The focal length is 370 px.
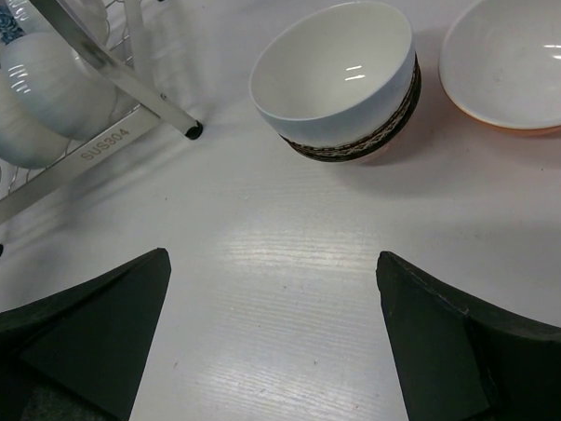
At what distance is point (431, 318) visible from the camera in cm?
9.3

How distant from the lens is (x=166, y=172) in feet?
1.432

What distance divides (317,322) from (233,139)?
215 mm

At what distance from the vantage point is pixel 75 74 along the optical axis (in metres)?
0.376

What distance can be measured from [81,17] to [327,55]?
12.89 inches

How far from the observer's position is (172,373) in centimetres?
35.7

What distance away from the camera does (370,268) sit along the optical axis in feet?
0.987

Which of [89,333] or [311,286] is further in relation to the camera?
[311,286]

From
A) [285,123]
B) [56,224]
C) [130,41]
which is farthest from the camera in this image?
[56,224]

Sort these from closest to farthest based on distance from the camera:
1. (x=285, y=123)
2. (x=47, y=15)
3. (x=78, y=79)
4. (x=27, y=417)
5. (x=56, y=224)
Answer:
(x=27, y=417) < (x=285, y=123) < (x=47, y=15) < (x=78, y=79) < (x=56, y=224)

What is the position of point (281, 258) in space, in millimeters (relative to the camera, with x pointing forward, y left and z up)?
(339, -1, -44)

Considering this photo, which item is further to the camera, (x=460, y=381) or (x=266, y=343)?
(x=266, y=343)

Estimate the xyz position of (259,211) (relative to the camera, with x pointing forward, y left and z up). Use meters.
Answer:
(0.364, 0.021, -0.001)

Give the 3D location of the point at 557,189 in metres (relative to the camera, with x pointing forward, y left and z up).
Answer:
(0.257, -0.198, 0.015)

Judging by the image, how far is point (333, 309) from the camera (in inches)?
12.00

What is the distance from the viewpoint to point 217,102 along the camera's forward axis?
0.431 m

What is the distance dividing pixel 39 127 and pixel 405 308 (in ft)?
1.451

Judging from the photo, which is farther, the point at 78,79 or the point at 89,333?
the point at 78,79

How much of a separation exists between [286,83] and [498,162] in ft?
0.578

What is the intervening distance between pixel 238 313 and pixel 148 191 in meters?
0.196

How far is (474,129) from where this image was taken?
0.294 metres

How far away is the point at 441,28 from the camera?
0.331 meters

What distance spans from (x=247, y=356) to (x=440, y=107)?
27.6 centimetres
